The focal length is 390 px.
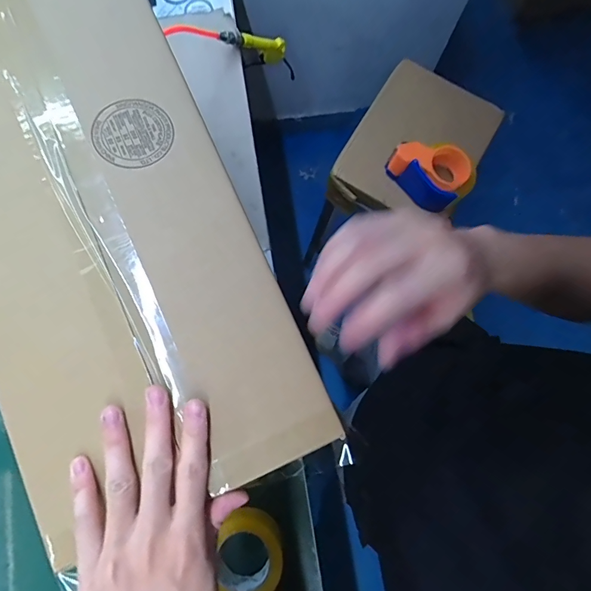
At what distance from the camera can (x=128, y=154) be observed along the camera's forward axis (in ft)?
0.997

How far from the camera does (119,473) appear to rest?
0.818 ft

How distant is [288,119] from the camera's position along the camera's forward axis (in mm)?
1454

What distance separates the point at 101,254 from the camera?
28.2 centimetres

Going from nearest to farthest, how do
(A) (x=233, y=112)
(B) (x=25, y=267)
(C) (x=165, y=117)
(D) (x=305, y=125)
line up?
1. (B) (x=25, y=267)
2. (C) (x=165, y=117)
3. (A) (x=233, y=112)
4. (D) (x=305, y=125)

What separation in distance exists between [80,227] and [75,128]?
82 millimetres

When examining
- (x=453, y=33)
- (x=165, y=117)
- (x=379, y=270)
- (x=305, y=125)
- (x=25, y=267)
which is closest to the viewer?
(x=379, y=270)

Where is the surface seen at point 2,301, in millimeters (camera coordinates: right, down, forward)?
(-214, 4, 284)

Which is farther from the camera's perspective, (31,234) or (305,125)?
(305,125)

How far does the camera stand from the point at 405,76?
2.749 feet

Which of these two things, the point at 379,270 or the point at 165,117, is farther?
the point at 165,117

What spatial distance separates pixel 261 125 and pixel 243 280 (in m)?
1.327

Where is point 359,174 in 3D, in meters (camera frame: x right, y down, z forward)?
(0.125, -0.238, 0.763)

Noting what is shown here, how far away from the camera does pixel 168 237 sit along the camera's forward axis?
0.297m

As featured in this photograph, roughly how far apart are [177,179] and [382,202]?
536 mm

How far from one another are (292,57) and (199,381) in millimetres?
1345

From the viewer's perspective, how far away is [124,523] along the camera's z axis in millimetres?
238

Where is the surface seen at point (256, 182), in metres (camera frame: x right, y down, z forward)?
(-0.071, -0.204, 0.705)

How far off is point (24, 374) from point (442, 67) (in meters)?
1.557

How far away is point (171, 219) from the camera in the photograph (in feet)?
0.979

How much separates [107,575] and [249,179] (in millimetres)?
610

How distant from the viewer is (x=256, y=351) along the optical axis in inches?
11.64

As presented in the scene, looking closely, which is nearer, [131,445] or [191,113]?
[131,445]
